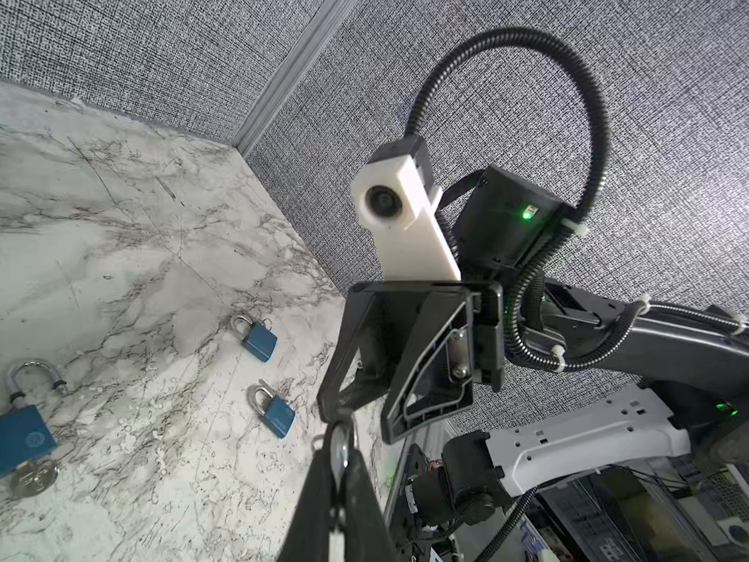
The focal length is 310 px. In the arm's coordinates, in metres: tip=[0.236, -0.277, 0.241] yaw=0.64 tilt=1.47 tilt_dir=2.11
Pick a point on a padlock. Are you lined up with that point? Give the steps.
Padlock: at (279, 414)
Where the gripper would land if lowered vertically: (332, 470)
Gap right in the picture ≈ 0.118 m, after correcting for the viewing angle (in raw pixels, the point is left of the landing spot)
Gap up in the picture ≈ 0.184 m
Picture right, in the arm's axes = (cos(yaw), sin(yaw)) = (cos(0.64), sin(0.64)) = (0.802, 0.597)
Picture up, in the arm's axes = (-sin(yaw), cos(yaw)) = (-0.597, 0.802)
Move = gap right × picture right + gap up × picture up = 0.118 × (0.802, 0.597) + 0.184 × (-0.597, 0.802) = (-0.015, 0.218) m
Target = tip + move = (0.236, -0.277) + (-0.015, 0.218) = (0.221, -0.059) m
Length of the move = √((-0.015)² + 0.218²) = 0.219 m
Lined up (within 0.02 m)? 0.219 ≥ 0.02, so no
